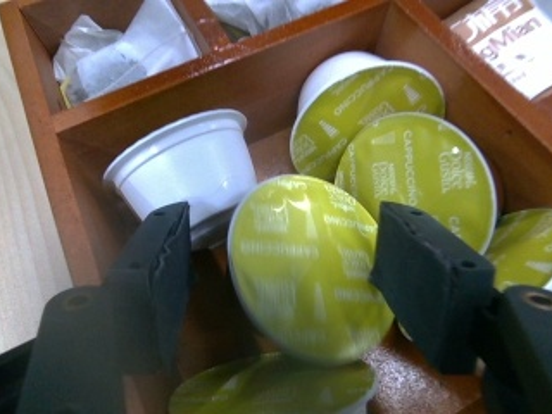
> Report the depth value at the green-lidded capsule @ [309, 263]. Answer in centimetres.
9.7 centimetres.
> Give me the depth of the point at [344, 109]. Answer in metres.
0.123 metres.
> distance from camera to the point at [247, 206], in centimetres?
10.4 centimetres.
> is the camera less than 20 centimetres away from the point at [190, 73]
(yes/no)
Yes.
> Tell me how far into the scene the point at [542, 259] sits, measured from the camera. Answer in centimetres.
9.2 centimetres.
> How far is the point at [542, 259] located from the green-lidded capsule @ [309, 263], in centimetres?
5.4 centimetres.
